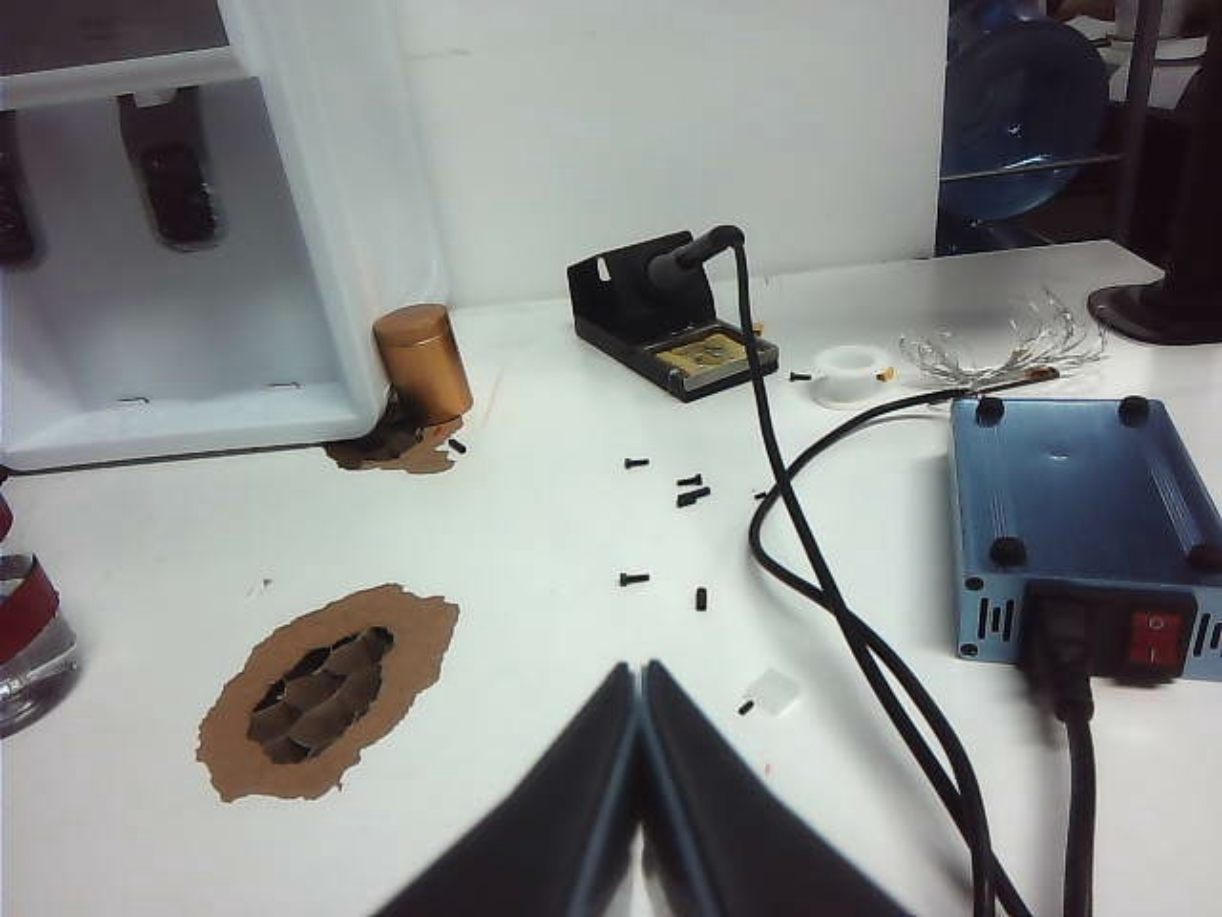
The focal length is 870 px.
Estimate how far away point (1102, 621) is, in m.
0.31
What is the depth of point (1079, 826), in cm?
25.4
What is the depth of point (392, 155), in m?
0.62
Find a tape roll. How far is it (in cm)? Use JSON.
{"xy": [850, 371], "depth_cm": 53.9}
